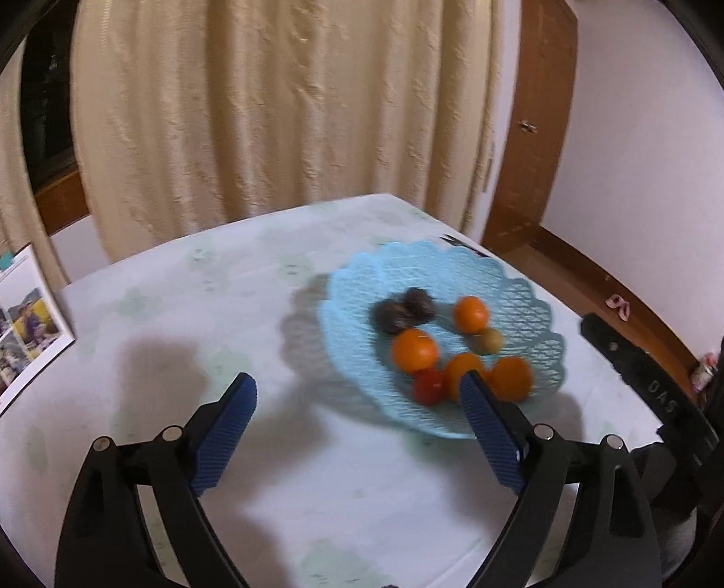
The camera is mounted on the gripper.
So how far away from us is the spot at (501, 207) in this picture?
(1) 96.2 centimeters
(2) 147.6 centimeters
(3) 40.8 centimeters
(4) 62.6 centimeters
2
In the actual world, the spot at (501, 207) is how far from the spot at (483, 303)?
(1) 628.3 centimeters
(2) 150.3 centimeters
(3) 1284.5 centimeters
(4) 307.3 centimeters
2
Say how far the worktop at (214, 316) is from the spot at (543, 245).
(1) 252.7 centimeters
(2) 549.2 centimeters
1
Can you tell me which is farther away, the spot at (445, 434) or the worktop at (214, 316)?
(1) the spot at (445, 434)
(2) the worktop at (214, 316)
2
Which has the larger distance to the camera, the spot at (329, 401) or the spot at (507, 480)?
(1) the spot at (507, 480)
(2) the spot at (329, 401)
2
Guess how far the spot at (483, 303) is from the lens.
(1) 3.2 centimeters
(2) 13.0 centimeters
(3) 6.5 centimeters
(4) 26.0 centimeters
4
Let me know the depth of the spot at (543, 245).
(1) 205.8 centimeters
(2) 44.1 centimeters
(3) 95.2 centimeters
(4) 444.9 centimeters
1
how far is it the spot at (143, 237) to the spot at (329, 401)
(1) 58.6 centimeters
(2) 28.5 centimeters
1
